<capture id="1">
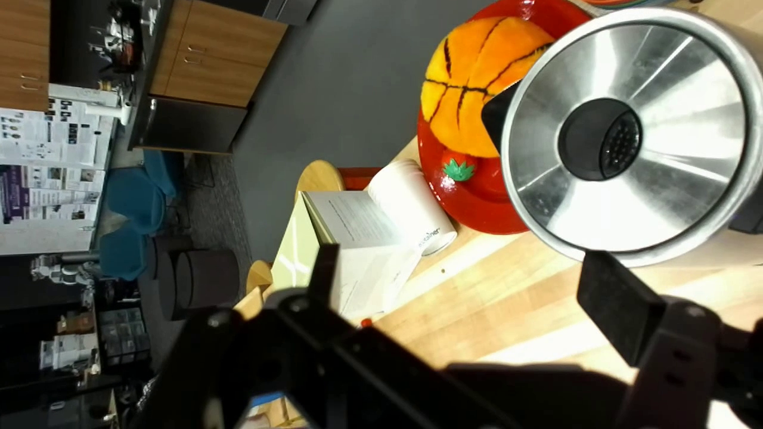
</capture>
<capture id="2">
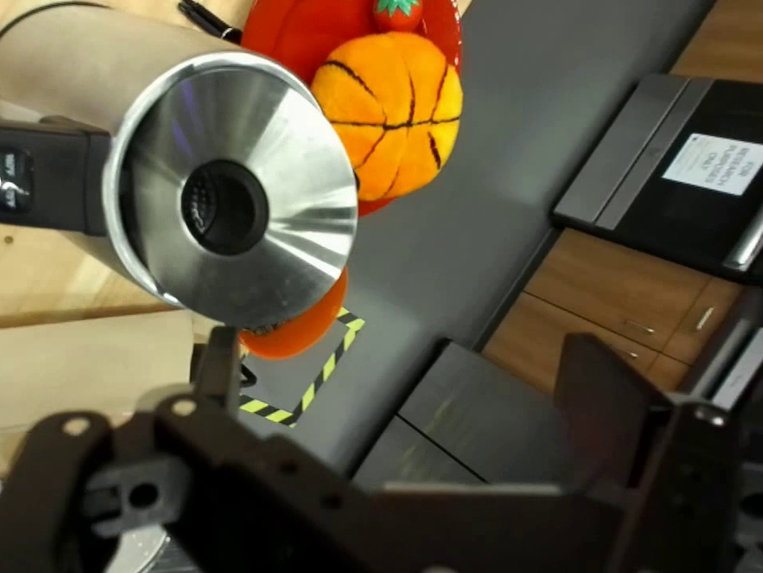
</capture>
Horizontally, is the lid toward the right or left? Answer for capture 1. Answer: right
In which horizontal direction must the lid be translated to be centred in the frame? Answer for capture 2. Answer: right
